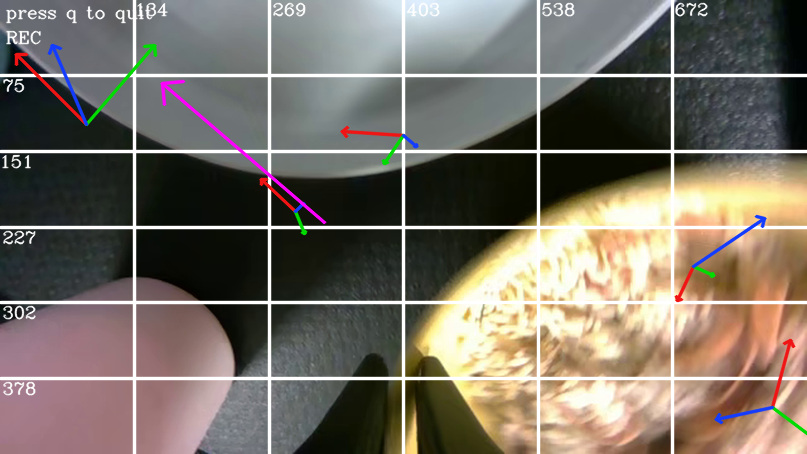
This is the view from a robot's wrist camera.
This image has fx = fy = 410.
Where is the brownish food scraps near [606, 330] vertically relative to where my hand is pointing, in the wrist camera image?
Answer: up 0.004m
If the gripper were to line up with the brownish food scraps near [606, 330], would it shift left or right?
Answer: right
